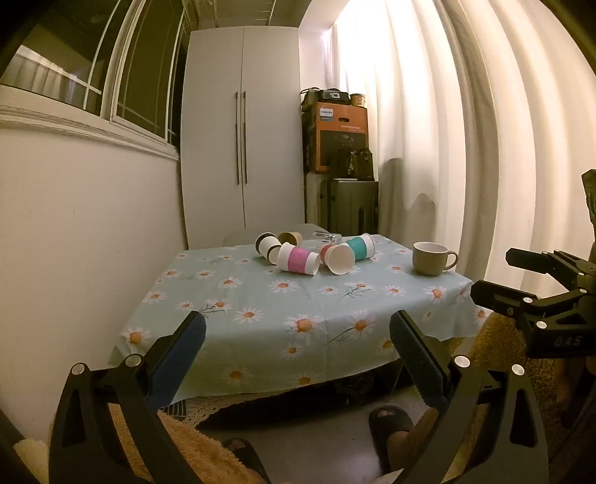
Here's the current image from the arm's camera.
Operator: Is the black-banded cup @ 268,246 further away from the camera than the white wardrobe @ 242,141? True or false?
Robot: false
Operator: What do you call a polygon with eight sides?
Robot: A polygon with eight sides is called an octagon.
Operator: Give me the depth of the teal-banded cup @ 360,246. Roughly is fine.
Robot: 62 centimeters
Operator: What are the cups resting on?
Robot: A table with a floral tablecloth
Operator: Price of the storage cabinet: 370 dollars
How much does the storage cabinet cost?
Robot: 370 dollars
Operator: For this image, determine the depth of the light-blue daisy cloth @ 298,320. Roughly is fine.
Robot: 38 centimeters
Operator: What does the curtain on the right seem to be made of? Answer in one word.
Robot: Fabric
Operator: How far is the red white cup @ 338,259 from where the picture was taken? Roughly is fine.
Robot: 55 centimeters
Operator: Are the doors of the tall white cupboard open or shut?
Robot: The cupboard's doors are shut.
